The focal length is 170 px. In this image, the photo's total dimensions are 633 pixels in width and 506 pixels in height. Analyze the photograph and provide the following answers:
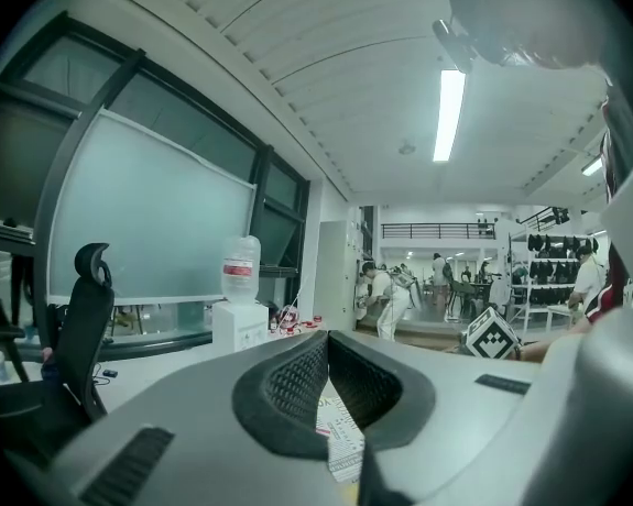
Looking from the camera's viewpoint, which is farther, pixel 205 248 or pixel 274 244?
pixel 274 244

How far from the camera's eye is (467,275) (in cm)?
548.2

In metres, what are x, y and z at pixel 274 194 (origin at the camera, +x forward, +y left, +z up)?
(2.170, 0.571, 0.801)

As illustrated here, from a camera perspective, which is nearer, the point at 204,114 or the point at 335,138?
the point at 204,114

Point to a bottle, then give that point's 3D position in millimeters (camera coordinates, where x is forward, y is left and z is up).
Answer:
(241, 270), at (1012, 476, -108)

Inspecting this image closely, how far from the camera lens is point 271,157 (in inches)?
71.86

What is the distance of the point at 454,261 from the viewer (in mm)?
6229

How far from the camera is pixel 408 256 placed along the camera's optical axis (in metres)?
6.92

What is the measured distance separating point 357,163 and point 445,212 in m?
6.63

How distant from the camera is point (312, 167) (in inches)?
88.19

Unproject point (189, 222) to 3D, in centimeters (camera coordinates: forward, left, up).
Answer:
(118.1, 103.9, 24.7)

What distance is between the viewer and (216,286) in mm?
1419

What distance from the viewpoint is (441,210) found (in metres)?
6.48

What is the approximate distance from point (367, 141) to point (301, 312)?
2.52m

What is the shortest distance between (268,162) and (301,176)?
2.568 feet

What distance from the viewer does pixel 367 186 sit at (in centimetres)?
307.4

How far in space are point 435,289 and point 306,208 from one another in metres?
4.29

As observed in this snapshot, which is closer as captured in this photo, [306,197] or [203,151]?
[203,151]
